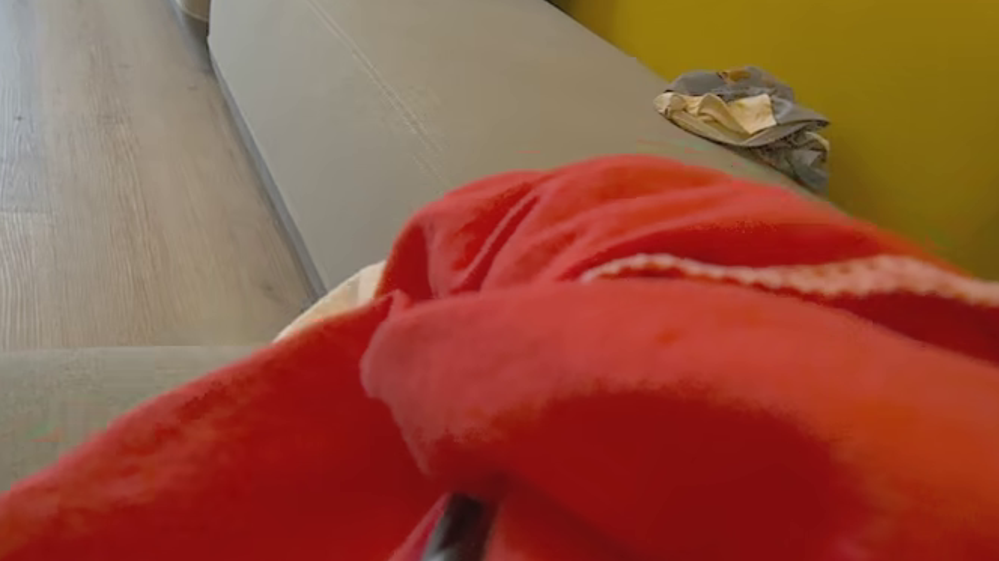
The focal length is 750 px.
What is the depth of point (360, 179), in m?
0.736
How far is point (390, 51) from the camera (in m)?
0.794
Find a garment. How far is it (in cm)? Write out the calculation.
Position in the image: (730, 104)
Opposite edges: (678, 78), (828, 149)
Size in the image = √((828 - 678)² + (149 - 78)²) = 166 px
Real size ≈ 17.8 cm
Distance from the camera = focal length × real size / size in the image = 750 × 17.8 / 166 = 80.4 cm
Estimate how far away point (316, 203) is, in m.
0.833
